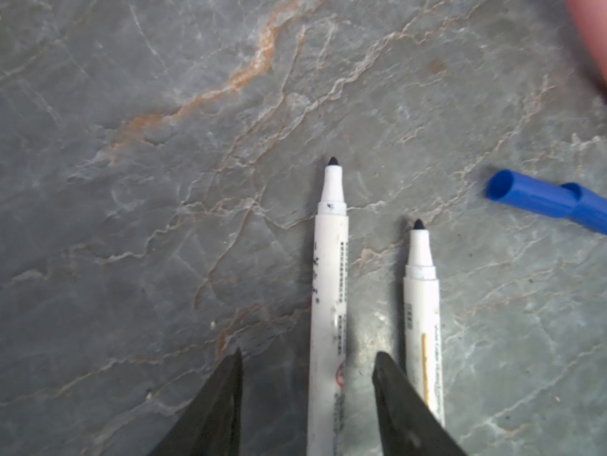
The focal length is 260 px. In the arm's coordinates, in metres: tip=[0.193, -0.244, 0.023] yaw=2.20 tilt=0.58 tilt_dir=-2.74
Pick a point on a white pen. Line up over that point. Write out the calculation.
White pen: at (326, 406)
Going straight down, the gripper lands at: (295, 358)
Error right in the picture: about 0.010 m
Error up in the picture: about -0.012 m
Picture right, in the arm's axes = (cos(yaw), sin(yaw)) = (cos(2.20), sin(2.20)) = (-0.589, 0.808)
Picture up, in the arm's axes = (-sin(yaw), cos(yaw)) = (-0.808, -0.589)
Move = error right * picture right + error up * picture up = 0.010 * (-0.589, 0.808) + (-0.012) * (-0.808, -0.589) = (0.004, 0.015) m
Target = tip + move = (0.193, -0.244) + (0.004, 0.015) = (0.197, -0.229) m
Distance to move = sqrt(0.004^2 + 0.015^2) = 0.016 m
Lined up to begin with (within 0.02 m)? 0.016 < 0.02, so yes
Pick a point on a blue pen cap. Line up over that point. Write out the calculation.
Blue pen cap: at (599, 214)
Going straight down, the gripper lands at: (295, 358)
Error right in the picture: about 0.138 m
Error up in the picture: about 0.058 m
Picture right, in the arm's axes = (cos(yaw), sin(yaw)) = (cos(2.20), sin(2.20)) = (-0.589, 0.808)
Picture up, in the arm's axes = (-sin(yaw), cos(yaw)) = (-0.808, -0.589)
Move = error right * picture right + error up * picture up = 0.138 * (-0.589, 0.808) + 0.058 * (-0.808, -0.589) = (-0.128, 0.077) m
Target = tip + move = (0.193, -0.244) + (-0.128, 0.077) = (0.065, -0.167) m
Distance to move = sqrt((-0.128)^2 + 0.077^2) = 0.149 m
Lined up to begin with (within 0.02 m)? 0.149 >= 0.02, so no
